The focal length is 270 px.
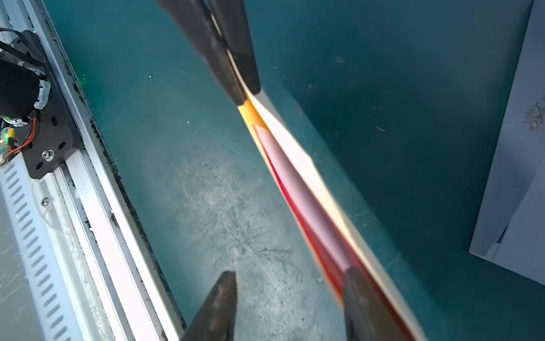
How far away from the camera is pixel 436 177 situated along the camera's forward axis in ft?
0.750

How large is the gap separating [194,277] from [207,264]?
0.017 metres

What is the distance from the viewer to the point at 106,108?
332 millimetres

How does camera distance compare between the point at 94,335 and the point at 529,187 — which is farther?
the point at 94,335

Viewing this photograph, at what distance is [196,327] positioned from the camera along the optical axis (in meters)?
0.078

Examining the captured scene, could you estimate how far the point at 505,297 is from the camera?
0.209 meters

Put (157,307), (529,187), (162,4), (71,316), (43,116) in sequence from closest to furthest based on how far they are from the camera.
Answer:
(162,4), (529,187), (157,307), (71,316), (43,116)

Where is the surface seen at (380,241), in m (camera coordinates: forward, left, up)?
(0.236, -0.093, -0.054)

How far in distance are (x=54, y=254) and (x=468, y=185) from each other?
42.3cm

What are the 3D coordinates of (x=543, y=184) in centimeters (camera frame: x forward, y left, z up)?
(20.7, -21.3, -1.0)

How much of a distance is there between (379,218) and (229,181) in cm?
14.5

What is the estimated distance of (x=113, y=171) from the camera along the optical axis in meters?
0.322

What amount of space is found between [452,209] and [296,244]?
13.4 centimetres

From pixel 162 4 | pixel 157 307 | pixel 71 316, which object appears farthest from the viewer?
pixel 71 316

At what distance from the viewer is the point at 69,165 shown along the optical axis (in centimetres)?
33.3

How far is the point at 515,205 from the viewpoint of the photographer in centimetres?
21.1

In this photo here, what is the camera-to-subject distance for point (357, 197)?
0.244 metres

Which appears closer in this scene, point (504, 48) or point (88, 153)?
point (504, 48)

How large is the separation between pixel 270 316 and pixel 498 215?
20.4 cm

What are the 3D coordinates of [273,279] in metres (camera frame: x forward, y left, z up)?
(0.257, -0.002, -0.089)

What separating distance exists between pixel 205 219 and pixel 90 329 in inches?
6.09

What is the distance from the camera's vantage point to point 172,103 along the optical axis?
12.08 inches

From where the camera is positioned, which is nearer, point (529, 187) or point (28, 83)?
point (529, 187)
